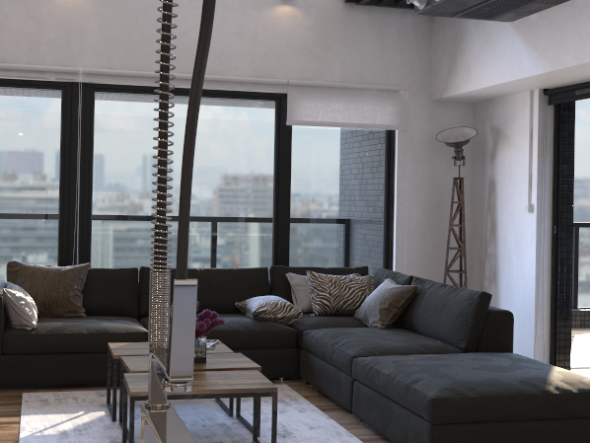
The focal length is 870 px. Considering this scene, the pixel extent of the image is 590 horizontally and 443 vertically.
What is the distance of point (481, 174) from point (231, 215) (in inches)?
83.0

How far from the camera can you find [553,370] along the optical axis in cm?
439

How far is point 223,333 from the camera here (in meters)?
5.63

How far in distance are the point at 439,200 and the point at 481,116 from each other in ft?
2.55

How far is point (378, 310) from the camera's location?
19.0 feet

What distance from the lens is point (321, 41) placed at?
7.04 meters

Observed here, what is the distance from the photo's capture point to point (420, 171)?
7.32m

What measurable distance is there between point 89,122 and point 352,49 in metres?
2.20

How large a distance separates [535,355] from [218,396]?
11.2 ft

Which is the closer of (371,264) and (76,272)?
(76,272)

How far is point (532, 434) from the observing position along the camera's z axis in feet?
13.1

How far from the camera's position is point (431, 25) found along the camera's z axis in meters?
7.31

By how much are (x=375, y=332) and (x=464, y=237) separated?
1891 mm

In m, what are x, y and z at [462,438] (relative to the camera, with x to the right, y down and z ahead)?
(0.73, 0.95, 3.91)

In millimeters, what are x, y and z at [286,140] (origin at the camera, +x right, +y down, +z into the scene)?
(-68, -652, 7028)

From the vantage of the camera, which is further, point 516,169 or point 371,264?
point 371,264

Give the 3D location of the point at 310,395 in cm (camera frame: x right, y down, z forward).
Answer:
(9, 106, 540)

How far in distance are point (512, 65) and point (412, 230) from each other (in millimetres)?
1767

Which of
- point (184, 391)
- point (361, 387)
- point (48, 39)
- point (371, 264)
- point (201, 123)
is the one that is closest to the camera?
point (184, 391)

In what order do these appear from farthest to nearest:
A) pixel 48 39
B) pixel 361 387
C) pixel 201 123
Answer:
pixel 201 123, pixel 48 39, pixel 361 387

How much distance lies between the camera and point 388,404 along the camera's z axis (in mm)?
4335

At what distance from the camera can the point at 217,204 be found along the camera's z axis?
272 inches

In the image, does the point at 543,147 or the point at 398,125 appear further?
the point at 398,125
